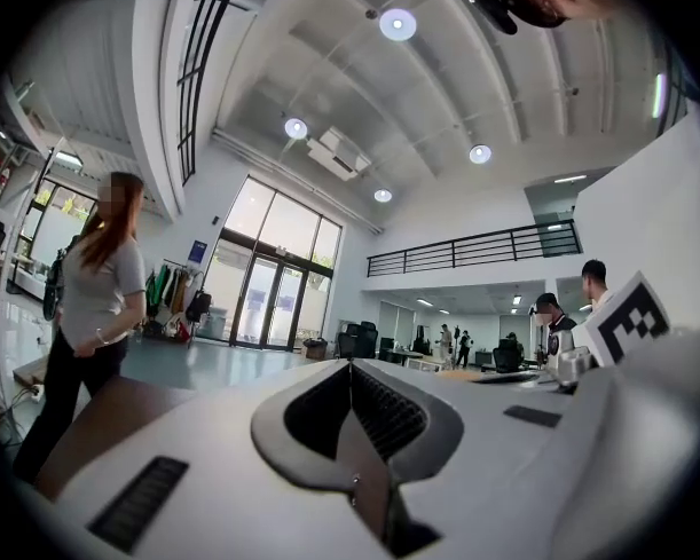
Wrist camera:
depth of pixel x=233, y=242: 384 cm.
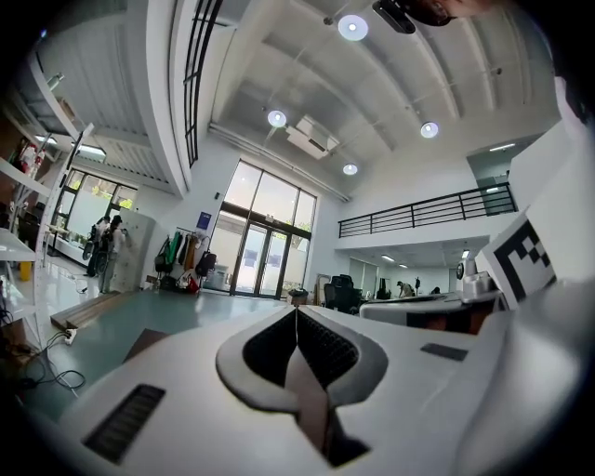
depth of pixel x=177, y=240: 280 cm.
